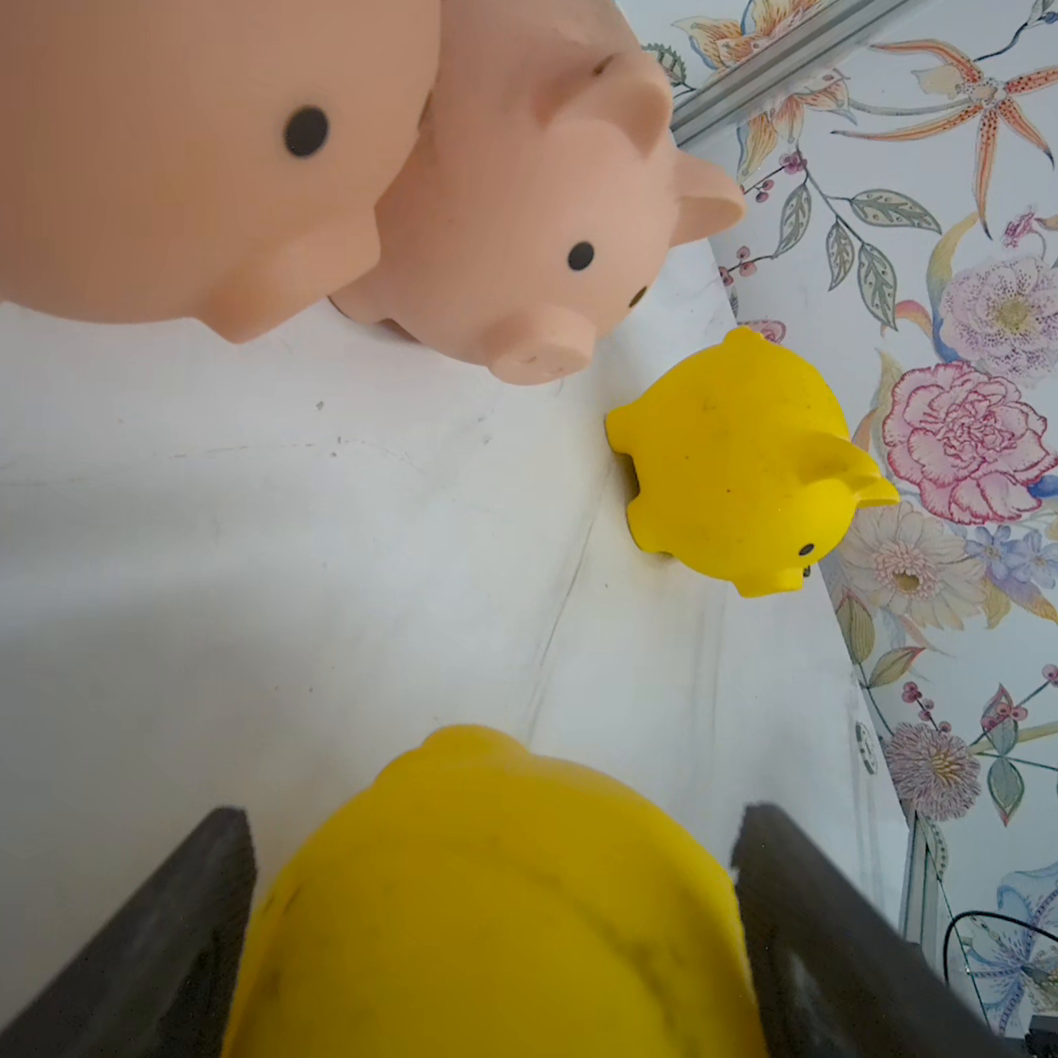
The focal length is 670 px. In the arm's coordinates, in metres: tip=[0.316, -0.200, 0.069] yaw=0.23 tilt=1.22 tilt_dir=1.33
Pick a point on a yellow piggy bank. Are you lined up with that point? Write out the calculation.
Yellow piggy bank: at (734, 437)
Going straight down, the gripper lands at: (228, 859)
Gap right in the image ~ 0.177 m
Gap up in the image ~ 0.156 m
Image right, in the arm's axes = (cos(yaw), sin(yaw)) = (cos(0.23), sin(0.23)) = (0.974, 0.228)
Image up, in the arm's axes = (-sin(yaw), cos(yaw)) = (-0.228, 0.974)
Move = gap right * image right + gap up * image up = 0.177 * (0.974, 0.228) + 0.156 * (-0.228, 0.974) = (0.137, 0.192) m
New position = tip + move = (0.316, -0.200) + (0.137, 0.192) = (0.453, -0.008) m
Distance to move = sqrt(0.137**2 + 0.192**2) = 0.236 m
Lined up (within 0.02 m)? 0.236 >= 0.02, so no
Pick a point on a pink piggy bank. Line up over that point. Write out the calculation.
Pink piggy bank: at (101, 91)
Going straight down, the gripper lands at: (228, 859)
Gap right in the image ~ -0.076 m
Gap up in the image ~ 0.071 m
Image right, in the arm's axes = (cos(yaw), sin(yaw)) = (cos(0.23), sin(0.23)) = (0.974, 0.228)
Image up, in the arm's axes = (-sin(yaw), cos(yaw)) = (-0.228, 0.974)
Move = gap right * image right + gap up * image up = -0.076 * (0.974, 0.228) + 0.071 * (-0.228, 0.974) = (-0.090, 0.052) m
New position = tip + move = (0.316, -0.200) + (-0.090, 0.052) = (0.226, -0.148) m
Distance to move = sqrt((-0.090)**2 + 0.052**2) = 0.104 m
Lined up before the move (within 0.02 m)? 0.104 >= 0.02, so no
